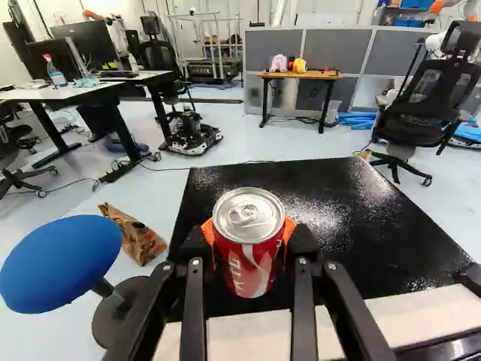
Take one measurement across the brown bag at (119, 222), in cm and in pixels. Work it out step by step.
Real size ≈ 44.1 cm
Edge pixels: (100, 204), (156, 256)
Apparent size = sqrt((156 - 100)^2 + (256 - 204)^2) = 76 px
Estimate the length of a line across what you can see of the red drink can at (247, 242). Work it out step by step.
Real size ≈ 5.3 cm
Edge pixels: (215, 242), (281, 242)
Apparent size = 281 - 215 = 66 px
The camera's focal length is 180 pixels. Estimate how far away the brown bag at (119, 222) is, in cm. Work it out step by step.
Depth = focal length * real size / apparent size = 180 * 44.1 / 76 = 104.4 cm
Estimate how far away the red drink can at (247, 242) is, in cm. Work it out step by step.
Depth = focal length * real size / apparent size = 180 * 5.3 / 66 = 14.5 cm
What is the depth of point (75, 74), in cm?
143.3
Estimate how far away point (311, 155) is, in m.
2.108
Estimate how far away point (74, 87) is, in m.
1.357
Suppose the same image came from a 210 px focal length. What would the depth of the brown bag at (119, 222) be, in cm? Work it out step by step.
Depth = focal length * real size / apparent size = 210 * 44.1 / 76 = 121.9 cm
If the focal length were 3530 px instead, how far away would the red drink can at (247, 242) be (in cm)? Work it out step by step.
Depth = focal length * real size / apparent size = 3530 * 5.3 / 66 = 283.5 cm
